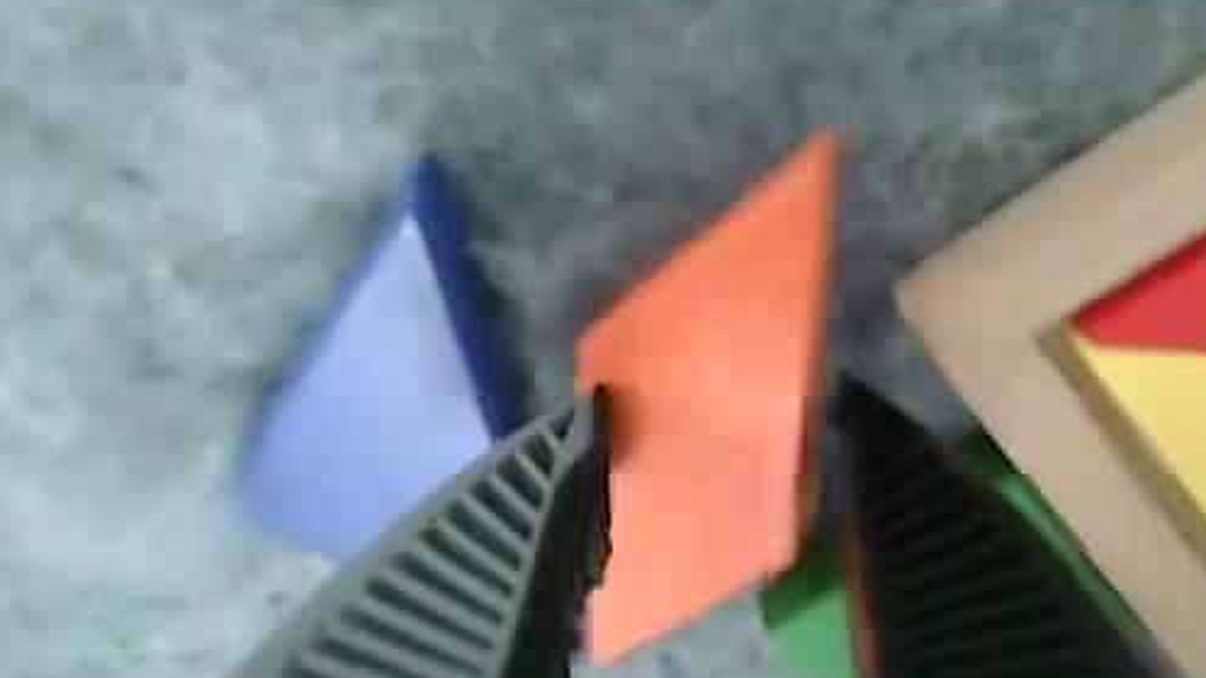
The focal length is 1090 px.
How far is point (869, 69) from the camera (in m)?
0.11
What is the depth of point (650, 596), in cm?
12.6
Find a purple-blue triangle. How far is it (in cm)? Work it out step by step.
Pixel: (392, 399)
Edges: (319, 325), (498, 436)
Apparent span = sqrt((498 - 319)^2 + (436 - 325)^2) = 211 px
Physical span ≈ 2.1 cm
Depth = focal length * physical span / apparent span = 1090 * 2.1 / 211 = 10.8 cm
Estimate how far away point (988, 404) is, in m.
0.12
